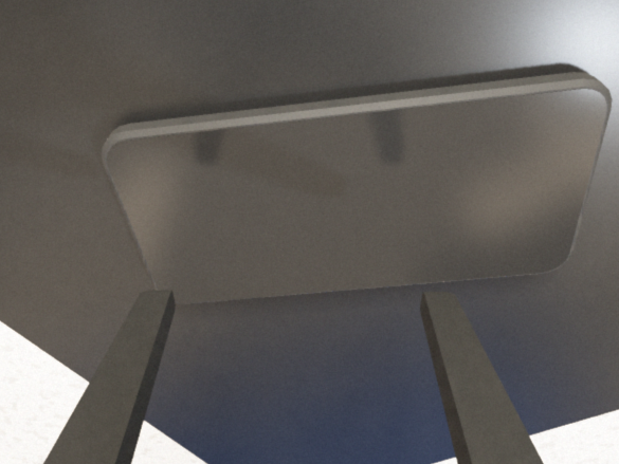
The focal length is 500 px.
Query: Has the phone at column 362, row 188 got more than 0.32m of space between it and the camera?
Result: no
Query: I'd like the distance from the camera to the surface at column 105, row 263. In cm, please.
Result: around 17.5cm
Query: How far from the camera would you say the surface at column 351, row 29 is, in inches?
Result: around 5.0in
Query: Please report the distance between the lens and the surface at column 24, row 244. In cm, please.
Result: around 16.9cm
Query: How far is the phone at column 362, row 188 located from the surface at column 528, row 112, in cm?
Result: around 4.9cm
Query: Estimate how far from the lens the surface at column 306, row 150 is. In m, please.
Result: around 0.139m
